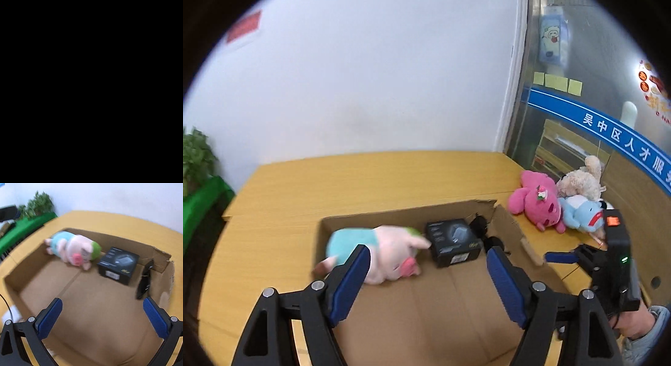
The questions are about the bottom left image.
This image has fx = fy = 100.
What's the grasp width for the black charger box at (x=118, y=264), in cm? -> ~10.0 cm.
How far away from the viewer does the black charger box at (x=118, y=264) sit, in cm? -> ~26.2 cm.
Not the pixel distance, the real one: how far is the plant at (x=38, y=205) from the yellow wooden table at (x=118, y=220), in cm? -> ~95.4 cm.
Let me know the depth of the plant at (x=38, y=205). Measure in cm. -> ~76.9 cm.
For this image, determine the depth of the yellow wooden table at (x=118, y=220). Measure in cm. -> ~60.4 cm.
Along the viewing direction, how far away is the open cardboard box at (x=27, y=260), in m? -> ~0.270 m.
